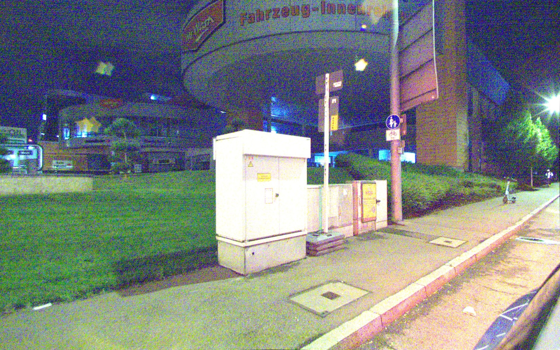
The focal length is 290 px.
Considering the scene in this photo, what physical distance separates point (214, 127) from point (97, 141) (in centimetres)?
1934

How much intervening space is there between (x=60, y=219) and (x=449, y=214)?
10.4m

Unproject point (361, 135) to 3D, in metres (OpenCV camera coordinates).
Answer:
(13.64, -5.52, 46.39)

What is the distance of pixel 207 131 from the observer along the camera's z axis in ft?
174

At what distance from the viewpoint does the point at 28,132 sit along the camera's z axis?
166ft

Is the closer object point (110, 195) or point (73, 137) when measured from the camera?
point (110, 195)

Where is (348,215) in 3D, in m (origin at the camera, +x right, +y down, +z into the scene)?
(1.55, 0.90, 6.21)

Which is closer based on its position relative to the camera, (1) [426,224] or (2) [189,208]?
(2) [189,208]

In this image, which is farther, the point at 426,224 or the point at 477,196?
the point at 477,196

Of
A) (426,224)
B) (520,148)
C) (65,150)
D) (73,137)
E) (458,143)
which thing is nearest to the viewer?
(426,224)

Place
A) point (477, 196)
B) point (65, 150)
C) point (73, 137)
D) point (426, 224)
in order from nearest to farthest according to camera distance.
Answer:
point (426, 224) < point (477, 196) < point (65, 150) < point (73, 137)

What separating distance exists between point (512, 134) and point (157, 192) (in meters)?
33.2

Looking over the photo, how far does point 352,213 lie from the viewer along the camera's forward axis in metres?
6.35

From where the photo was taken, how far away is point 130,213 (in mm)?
5762

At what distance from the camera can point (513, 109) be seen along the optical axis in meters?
29.2

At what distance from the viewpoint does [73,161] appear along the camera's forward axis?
180 feet

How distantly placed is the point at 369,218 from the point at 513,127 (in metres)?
30.2

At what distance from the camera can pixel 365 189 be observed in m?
6.70

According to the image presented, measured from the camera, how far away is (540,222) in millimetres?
8686

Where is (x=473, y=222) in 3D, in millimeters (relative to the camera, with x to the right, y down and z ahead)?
(5342, 1339, 7838)

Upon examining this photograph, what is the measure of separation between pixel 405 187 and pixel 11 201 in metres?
9.78

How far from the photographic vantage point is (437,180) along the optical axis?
491 inches

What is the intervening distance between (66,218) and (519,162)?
1426 inches
